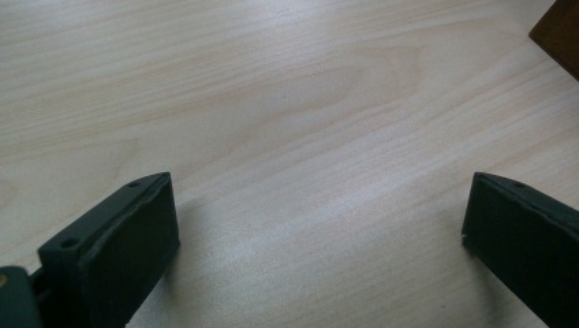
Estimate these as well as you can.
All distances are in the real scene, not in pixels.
The vector from pixel [242, 269] to pixel [88, 175] has a length of 6.7 cm.
The distance from the camera to pixel [242, 269] exceeds that to pixel [526, 297] by 2.7 cm.
Judging by eye, pixel [335, 308] is 8.8 cm from the camera.
